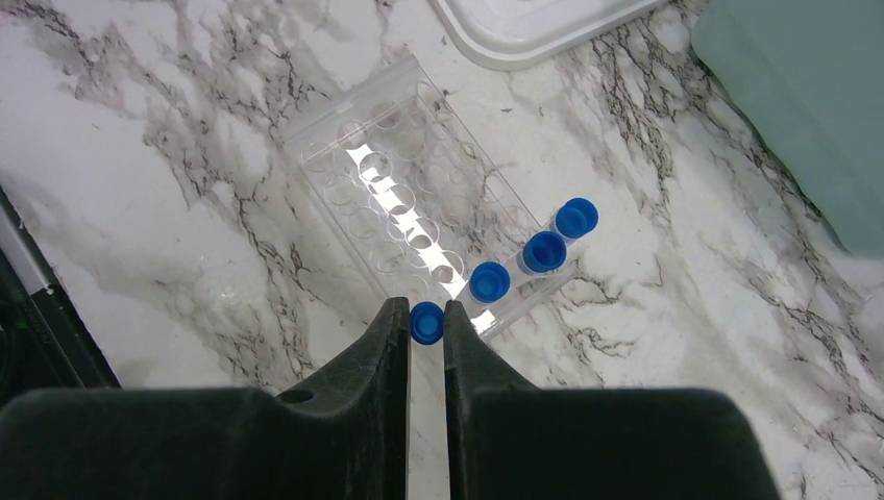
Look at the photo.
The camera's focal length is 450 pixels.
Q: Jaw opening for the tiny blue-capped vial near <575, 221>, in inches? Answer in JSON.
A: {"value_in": 0.6}
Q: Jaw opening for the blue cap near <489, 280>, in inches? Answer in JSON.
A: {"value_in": 0.5}
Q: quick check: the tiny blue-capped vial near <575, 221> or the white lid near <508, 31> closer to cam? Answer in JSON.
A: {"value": "tiny blue-capped vial"}
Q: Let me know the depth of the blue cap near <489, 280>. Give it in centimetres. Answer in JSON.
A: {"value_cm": 14.6}
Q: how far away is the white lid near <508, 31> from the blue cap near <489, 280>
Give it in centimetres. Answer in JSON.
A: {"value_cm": 16.9}
